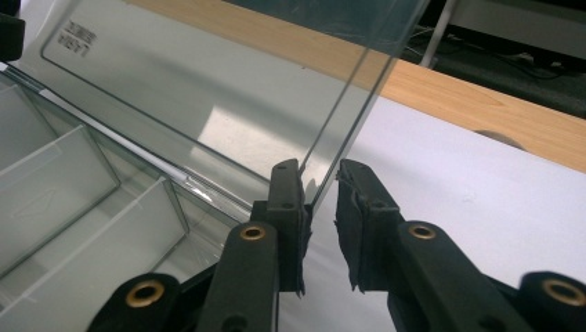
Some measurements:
1. Looking at this photo, what's the depth of the surface at <430, 31> in cm? Just the number.
169.1
2. What's the straight distance from the surface at <201, 172> over to the surface at <325, 281> in cm? Just the number.
8.5
3. distance camera the surface at <325, 281>
Report lengths in cm. Just the number.
13.0
4. For this image, determine the depth of the surface at <201, 172>. Report lengths in cm. Just the number.
16.2
5. Judging from the image, how far is the surface at <275, 202> from the surface at <585, 163> in cm? Just the number.
25.0
6. does the surface at <474, 69> sit closer to the lens than the surface at <585, 163> does
no
7. Which is at a greater distance from the camera, the surface at <275, 202> or the surface at <162, 173>?
surface at <162, 173>
